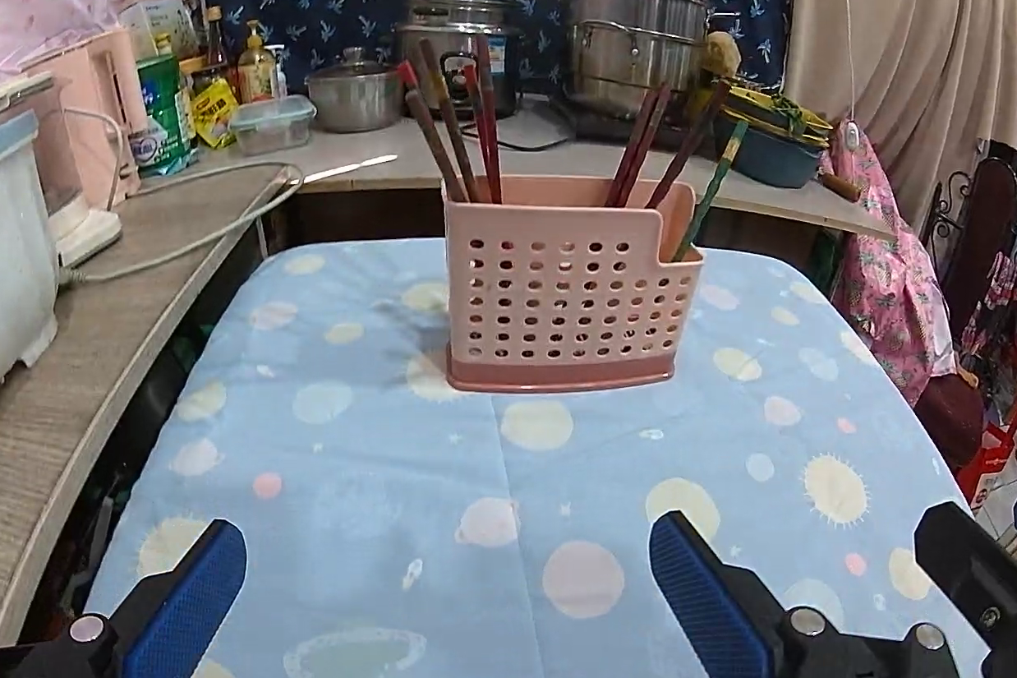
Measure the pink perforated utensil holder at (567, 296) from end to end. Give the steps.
Real size ≈ 15.9 cm
Opposite edges: (573, 177), (573, 390)
Size in the image = 390 − 177 = 213 px
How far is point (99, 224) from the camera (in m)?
0.45
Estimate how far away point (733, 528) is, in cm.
27.5
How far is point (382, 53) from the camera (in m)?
1.04
